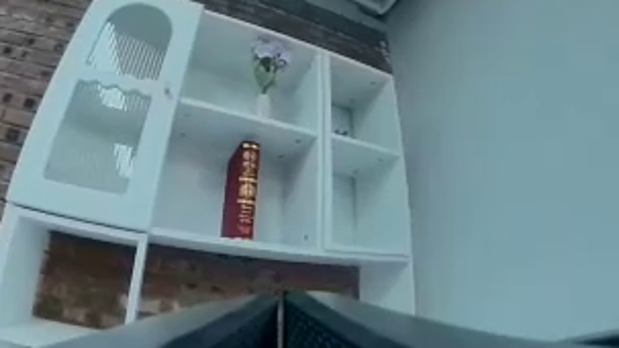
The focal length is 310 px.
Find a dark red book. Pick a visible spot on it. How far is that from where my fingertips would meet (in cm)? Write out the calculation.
Where the fingertips would meet: pixel (295, 279), depth ~ 11.0 cm
Dark red book: pixel (244, 187), depth ~ 77.4 cm
Forward = object depth - fingertip depth = 77.4 - 11.0 = 66.4 cm
Right of the fingertips ~ -8.5 cm
Down from the fingertips ~ 7.2 cm
Straight-line distance = sqrt(forward**2 + right**2 + down**2) = sqrt(66.4**2 + (-8.5)**2 + 7.2**2) = 67.3 cm
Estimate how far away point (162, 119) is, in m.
0.671
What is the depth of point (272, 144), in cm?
90.2
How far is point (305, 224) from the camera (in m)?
0.789
